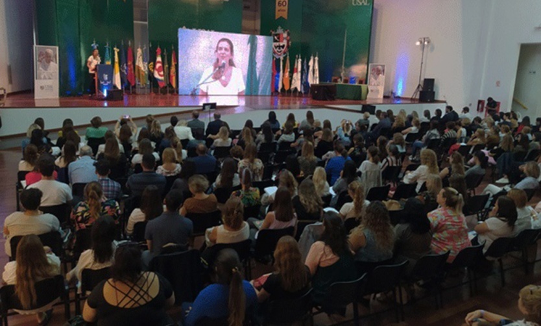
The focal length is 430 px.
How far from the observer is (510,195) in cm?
439

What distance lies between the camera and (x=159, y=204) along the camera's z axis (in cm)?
392

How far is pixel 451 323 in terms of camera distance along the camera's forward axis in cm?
375

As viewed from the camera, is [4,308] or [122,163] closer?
[4,308]

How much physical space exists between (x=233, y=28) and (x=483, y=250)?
1618 cm

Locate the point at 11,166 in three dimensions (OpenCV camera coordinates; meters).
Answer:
(-5.03, 0.07, 8.40)

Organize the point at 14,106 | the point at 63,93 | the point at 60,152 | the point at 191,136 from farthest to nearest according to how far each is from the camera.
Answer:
the point at 63,93 → the point at 14,106 → the point at 191,136 → the point at 60,152

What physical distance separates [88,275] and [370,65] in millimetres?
17123

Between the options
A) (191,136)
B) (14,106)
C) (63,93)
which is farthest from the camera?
(63,93)

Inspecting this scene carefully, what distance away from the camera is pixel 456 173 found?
18.6 ft

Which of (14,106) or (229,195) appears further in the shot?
(14,106)

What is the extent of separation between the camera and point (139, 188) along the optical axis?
16.0ft

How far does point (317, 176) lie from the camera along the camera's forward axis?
489 centimetres

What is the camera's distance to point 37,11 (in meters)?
14.1

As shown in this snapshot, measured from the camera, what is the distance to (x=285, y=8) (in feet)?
62.5

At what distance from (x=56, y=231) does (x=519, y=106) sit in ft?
59.3

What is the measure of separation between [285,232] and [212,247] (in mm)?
724

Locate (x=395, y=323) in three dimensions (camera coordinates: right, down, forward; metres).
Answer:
(1.07, 1.37, 3.69)

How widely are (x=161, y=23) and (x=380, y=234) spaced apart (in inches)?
613

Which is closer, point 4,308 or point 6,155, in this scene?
point 4,308

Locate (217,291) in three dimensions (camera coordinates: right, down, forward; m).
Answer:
(-0.30, 0.74, 2.48)

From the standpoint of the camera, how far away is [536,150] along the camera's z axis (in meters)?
7.96

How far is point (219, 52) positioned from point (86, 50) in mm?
4691
